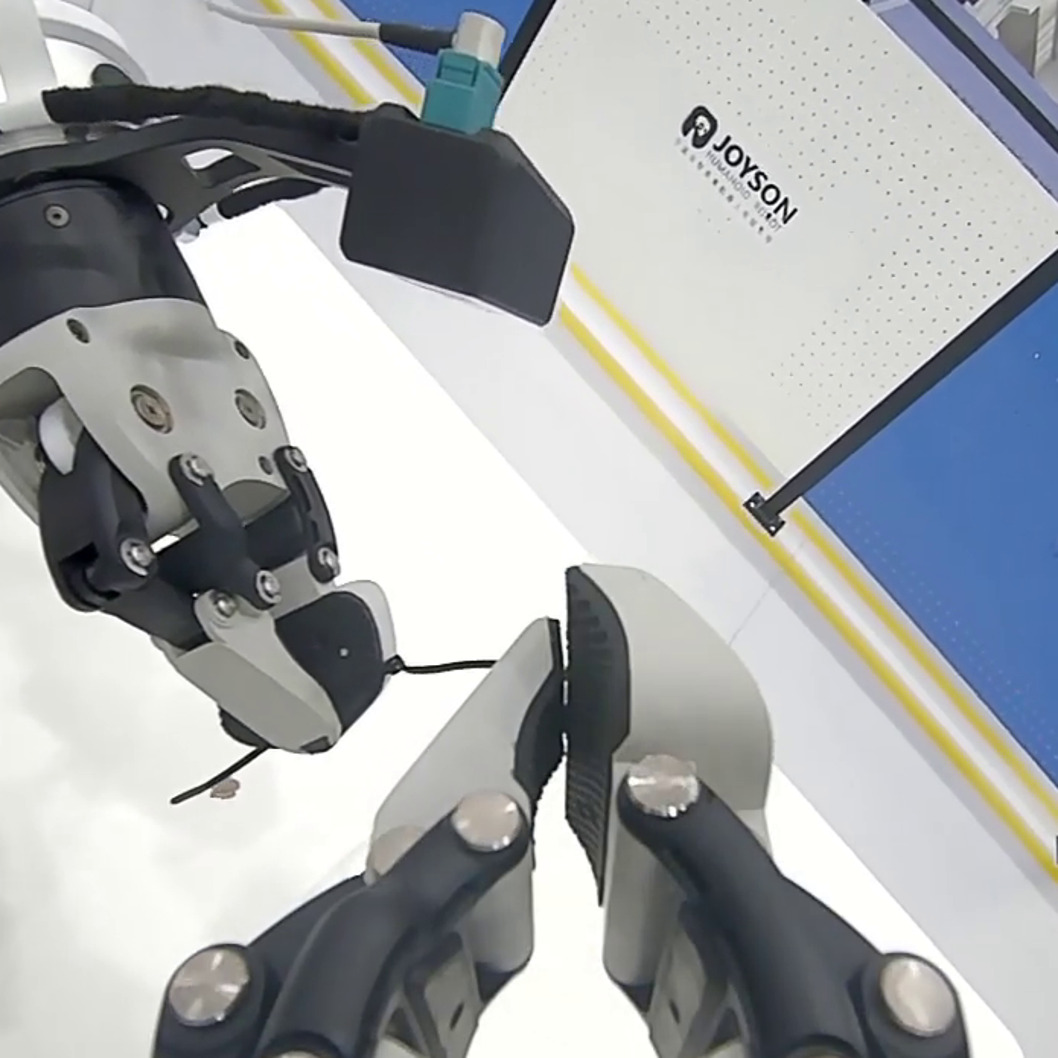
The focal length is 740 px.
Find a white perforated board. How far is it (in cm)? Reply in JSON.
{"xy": [789, 325], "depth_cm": 185.0}
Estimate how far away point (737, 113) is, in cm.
171.2
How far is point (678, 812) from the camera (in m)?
0.082
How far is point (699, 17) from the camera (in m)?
1.668
